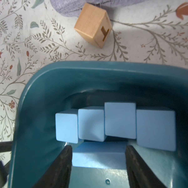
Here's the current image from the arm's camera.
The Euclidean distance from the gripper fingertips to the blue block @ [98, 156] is 1.3 centimetres.
